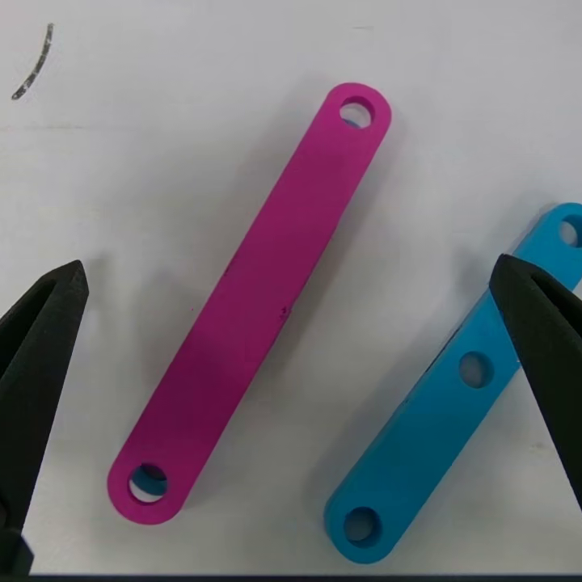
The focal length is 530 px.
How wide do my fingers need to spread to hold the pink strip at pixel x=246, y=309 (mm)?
20 millimeters.
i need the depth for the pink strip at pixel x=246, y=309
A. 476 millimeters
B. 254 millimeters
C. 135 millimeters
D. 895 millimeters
C. 135 millimeters
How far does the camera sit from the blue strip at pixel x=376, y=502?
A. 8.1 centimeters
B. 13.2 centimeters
B. 13.2 centimeters
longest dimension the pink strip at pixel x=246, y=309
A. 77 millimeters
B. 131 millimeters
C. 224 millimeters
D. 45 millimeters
B. 131 millimeters
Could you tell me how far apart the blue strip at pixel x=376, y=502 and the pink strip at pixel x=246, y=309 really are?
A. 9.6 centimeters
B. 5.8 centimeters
B. 5.8 centimeters
